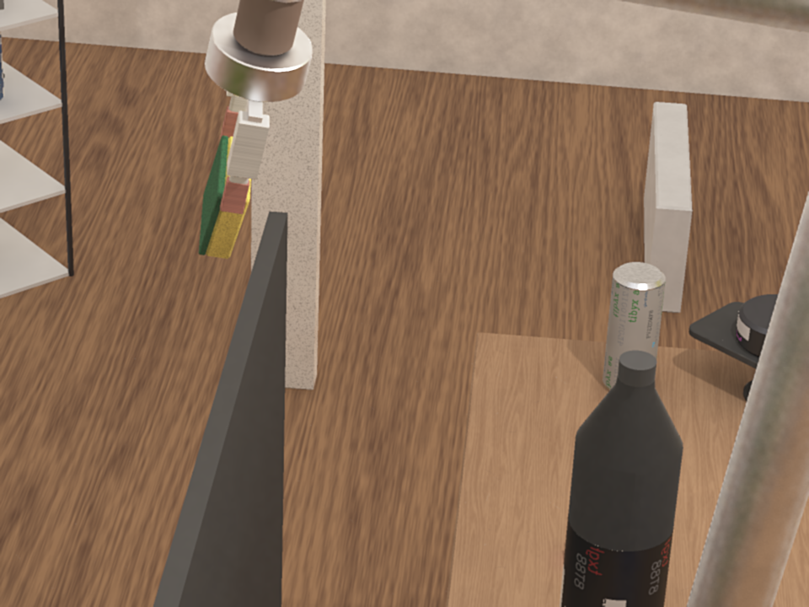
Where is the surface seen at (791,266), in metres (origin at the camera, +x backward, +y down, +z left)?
(-1.509, -0.024, -0.256)

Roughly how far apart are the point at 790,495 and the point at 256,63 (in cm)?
56.0

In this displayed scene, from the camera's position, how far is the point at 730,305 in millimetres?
2396

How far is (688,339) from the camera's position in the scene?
382.0 cm

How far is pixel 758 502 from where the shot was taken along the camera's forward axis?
1600 mm

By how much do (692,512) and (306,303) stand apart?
145.5cm

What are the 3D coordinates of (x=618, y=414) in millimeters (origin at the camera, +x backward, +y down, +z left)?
(-1821, 89, -171)

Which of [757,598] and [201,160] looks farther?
[201,160]

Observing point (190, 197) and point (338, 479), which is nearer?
point (338, 479)

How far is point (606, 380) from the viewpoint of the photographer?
2355mm

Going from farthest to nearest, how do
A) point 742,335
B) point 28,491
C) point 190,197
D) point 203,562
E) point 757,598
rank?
point 190,197 → point 28,491 → point 742,335 → point 203,562 → point 757,598

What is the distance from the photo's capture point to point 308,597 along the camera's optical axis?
3173mm

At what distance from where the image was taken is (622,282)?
2290 millimetres

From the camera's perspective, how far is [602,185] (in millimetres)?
4295

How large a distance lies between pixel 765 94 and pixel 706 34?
0.586 feet

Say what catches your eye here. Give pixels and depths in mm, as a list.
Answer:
- bottle [623, 496]: 1831 mm

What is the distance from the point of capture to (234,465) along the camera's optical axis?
6.963 feet

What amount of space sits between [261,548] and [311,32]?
1123 mm
